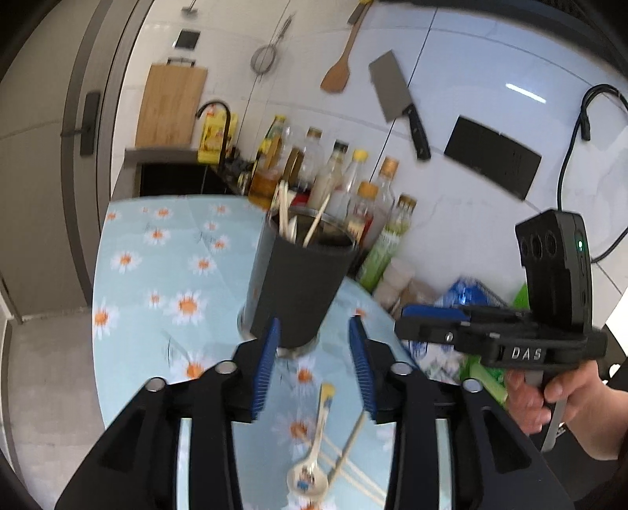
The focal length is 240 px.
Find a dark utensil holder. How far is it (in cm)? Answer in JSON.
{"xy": [295, 282], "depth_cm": 23.9}
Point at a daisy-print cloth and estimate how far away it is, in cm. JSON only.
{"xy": [175, 259], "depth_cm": 37.8}
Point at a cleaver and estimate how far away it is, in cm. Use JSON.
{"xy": [393, 94], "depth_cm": 41.4}
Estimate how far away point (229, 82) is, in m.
0.80
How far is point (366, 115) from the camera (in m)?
0.49
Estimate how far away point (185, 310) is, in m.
0.30
